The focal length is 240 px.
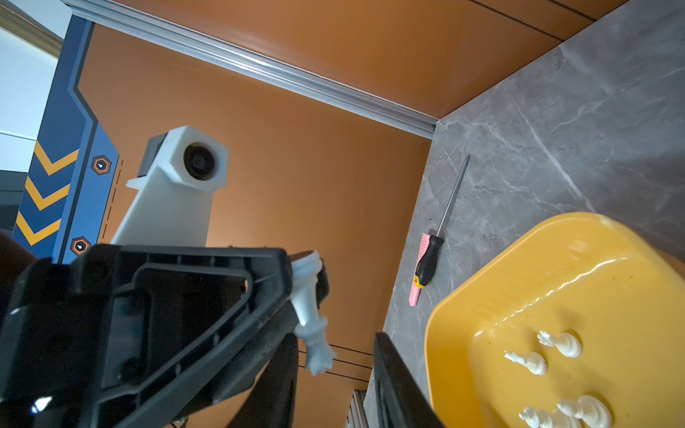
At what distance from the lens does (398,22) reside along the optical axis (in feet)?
1.260

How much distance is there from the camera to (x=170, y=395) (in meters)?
0.079

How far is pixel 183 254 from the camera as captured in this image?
0.311 feet

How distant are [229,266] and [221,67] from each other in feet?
2.228

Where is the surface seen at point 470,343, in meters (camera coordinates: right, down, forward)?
(0.179, 0.169, 0.317)

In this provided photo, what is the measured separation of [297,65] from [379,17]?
273 mm

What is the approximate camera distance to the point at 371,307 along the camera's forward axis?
0.676 meters

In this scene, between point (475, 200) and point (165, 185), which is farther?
point (475, 200)

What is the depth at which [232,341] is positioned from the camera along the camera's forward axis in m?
0.079

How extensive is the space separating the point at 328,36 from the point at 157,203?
0.458 m

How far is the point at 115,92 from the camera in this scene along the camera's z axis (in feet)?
1.941

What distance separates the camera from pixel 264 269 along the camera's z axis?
0.269 feet

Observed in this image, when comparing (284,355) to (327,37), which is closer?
(284,355)

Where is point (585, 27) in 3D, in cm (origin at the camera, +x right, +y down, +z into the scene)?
(29.9, -20.0, 28.5)

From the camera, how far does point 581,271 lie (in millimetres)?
218

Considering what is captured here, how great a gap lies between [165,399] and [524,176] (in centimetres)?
39.5

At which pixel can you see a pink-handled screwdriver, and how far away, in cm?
[422,274], 45.0 cm

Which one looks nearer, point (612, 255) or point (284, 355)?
point (284, 355)
